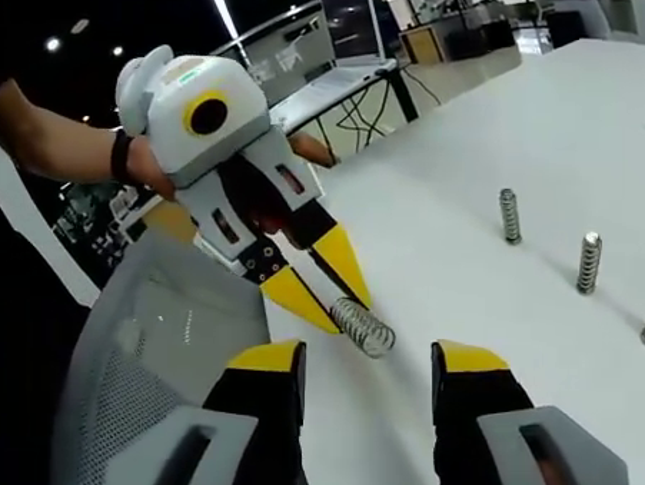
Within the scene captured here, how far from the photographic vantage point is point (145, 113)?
5.73 inches

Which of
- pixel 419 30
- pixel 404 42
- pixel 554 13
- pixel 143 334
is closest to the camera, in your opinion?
pixel 143 334

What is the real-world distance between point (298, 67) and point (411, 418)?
5.886 metres

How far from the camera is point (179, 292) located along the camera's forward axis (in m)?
0.351

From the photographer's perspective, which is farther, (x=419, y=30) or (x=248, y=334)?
(x=419, y=30)

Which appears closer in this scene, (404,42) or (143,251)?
(143,251)

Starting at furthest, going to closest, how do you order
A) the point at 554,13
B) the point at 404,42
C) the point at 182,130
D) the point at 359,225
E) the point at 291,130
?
the point at 404,42 > the point at 554,13 > the point at 291,130 > the point at 359,225 > the point at 182,130

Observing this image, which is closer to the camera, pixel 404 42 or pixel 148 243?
pixel 148 243

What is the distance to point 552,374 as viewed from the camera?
0.491ft

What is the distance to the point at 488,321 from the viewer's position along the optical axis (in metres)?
0.212

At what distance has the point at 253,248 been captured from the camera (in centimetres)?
17.0

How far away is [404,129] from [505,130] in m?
0.240

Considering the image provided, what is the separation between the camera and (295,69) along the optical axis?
16.435 ft

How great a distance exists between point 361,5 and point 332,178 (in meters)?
0.341

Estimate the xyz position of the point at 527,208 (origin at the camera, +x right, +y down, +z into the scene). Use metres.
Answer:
(0.216, -0.033, 0.268)

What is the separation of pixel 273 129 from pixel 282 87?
5.757m

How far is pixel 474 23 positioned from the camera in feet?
11.343

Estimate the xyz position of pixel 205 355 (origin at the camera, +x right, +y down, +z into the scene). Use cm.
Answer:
(-14.1, 13.4, 32.3)

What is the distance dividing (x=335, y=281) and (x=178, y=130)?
12.3 cm

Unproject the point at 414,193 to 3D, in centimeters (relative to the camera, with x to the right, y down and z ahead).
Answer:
(12.5, -6.6, 39.8)

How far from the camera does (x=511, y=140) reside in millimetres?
372

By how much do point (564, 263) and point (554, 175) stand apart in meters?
0.141

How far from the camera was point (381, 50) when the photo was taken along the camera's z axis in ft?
1.454
